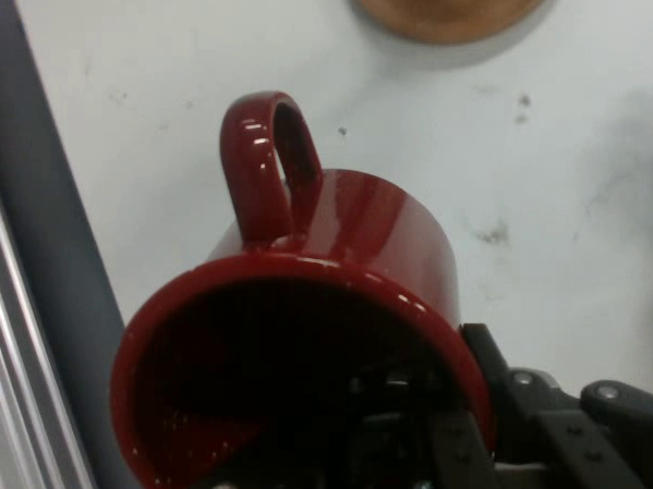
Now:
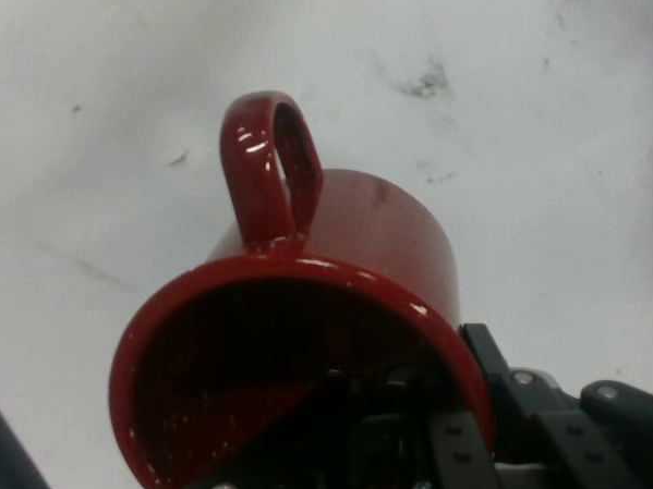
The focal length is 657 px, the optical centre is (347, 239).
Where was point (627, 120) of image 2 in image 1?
[623, 283]
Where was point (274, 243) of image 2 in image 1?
moved
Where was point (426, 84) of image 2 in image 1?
[494, 236]
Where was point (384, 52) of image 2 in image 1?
[470, 211]
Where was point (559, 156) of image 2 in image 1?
[576, 298]
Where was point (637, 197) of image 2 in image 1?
[624, 335]
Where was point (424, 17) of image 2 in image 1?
[500, 195]
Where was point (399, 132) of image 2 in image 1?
[472, 262]
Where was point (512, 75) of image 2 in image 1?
[551, 241]
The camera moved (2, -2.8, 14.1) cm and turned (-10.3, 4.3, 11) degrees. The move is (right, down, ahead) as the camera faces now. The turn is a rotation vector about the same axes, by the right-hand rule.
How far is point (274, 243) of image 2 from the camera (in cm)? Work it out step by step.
Same point in image 1: it moved, so can't triangulate
Estimated depth ≈ 13.4 cm
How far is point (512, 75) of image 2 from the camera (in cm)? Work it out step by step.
Same point in image 1: (551, 241)
Lens distortion: small
Without the rotation = (551, 241) rotated by (10.3, -4.3, -11) degrees = (487, 89)
Disparity in x = 487 − 512 = -25 px
Pixels from centre = 487 − 347 = 140 px
Depth = (focal length × move right − pixels from centre × move ahead) / disparity = (657 × 2 − 140 × 14.1) / (-25) = (1314 − 1974) / (-25) = -660 / (-25) = 26.4 cm
